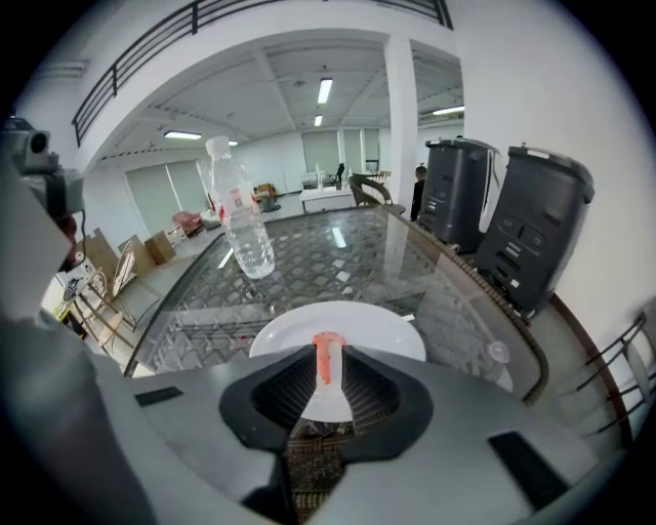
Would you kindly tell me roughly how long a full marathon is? A full marathon is about 42.2 kilometres long.
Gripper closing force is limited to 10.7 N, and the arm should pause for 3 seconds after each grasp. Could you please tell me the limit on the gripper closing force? The gripper closing force is limited to 10.7 N.
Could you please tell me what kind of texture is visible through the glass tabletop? A woven, lattice-like texture
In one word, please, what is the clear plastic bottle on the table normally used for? Drinking
What's the distance from my viewpoint to the white plate located at [385, 331]? Roughly is fine. Tell me briefly. I'd estimate 16 cm.
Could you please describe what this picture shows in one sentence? A wrist or hand-held camera looks past gripper jaws at a glass-topped table with a dish and a clear bottle on it, inside a large white room with dark bins by the wall.
distance camera the point at [311, 204]
Roughly is fine. Tell me briefly. Looks like 185 cm.
